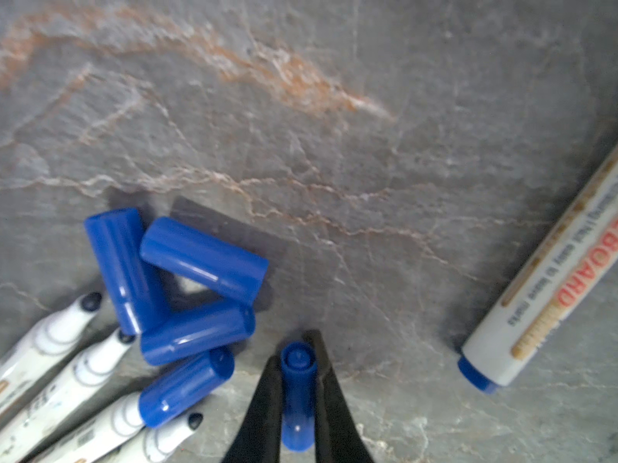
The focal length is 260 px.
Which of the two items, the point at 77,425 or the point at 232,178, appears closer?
the point at 232,178

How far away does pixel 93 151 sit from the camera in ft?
0.234

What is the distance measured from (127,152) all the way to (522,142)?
0.363 ft

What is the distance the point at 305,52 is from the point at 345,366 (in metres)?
0.097

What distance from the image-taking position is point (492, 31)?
6.4cm

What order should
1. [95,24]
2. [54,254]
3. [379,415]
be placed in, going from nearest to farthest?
1. [95,24]
2. [54,254]
3. [379,415]

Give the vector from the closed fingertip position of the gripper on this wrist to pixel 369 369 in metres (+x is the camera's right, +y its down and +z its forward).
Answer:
(0.028, 0.001, 0.004)

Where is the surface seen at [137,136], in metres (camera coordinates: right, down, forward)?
(-0.049, -0.025, 0.070)

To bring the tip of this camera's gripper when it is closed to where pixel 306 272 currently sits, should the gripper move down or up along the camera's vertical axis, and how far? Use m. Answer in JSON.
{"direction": "up", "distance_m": 0.035}

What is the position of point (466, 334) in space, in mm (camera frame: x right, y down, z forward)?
(55, 34, 95)

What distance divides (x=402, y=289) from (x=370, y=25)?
0.235 ft

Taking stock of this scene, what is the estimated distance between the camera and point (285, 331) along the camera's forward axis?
0.305ft

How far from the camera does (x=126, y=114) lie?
0.068 m

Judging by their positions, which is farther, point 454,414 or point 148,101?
point 454,414

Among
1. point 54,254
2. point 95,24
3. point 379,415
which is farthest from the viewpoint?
point 379,415

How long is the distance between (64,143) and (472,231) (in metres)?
0.123

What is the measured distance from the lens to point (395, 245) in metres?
0.083

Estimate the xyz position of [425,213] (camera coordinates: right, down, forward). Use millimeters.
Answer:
(34, -5, 79)

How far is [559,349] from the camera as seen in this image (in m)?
0.098

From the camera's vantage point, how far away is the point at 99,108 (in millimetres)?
68

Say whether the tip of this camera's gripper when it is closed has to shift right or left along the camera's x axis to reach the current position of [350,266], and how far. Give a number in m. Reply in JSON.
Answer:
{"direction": "right", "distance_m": 0.019}

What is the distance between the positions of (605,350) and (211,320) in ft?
0.446

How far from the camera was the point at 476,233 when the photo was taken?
0.269 ft

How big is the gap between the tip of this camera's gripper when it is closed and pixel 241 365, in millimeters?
20

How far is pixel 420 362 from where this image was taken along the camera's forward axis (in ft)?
0.323

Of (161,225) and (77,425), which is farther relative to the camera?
(77,425)

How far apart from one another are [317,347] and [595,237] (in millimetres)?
82
